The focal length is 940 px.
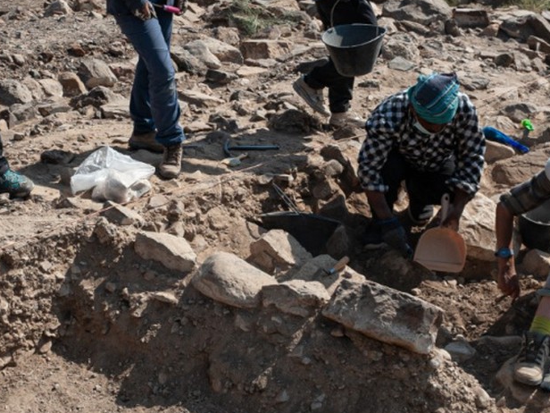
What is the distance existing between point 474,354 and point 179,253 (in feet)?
4.34

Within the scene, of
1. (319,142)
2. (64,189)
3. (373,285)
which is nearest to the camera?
(373,285)

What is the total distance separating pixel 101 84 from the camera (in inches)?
244

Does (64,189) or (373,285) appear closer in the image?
(373,285)

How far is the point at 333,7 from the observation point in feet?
17.9

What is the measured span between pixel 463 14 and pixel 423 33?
63cm

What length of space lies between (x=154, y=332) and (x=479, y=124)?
183 cm

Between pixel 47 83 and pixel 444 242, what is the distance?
2988 mm

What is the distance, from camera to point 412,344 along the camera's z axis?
3.73 metres

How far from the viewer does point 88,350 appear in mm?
4108

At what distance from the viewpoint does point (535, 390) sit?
13.1 ft

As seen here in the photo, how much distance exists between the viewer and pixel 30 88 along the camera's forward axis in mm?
6075

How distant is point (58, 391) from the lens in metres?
3.93

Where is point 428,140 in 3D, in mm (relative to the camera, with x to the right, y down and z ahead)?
(705, -315, 4585)

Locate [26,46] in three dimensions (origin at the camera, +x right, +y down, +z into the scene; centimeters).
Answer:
(-195, -125, 715)

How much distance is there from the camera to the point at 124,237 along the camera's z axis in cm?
420

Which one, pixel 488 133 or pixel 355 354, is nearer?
pixel 355 354

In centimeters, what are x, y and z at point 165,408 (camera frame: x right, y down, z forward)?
(-46, 83, 392)

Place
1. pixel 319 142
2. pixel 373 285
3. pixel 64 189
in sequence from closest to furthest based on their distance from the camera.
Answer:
1. pixel 373 285
2. pixel 64 189
3. pixel 319 142

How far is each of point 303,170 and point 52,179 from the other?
54.2 inches

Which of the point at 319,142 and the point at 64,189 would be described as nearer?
the point at 64,189

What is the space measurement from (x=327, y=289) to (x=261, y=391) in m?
0.51

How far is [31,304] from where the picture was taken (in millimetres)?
3993
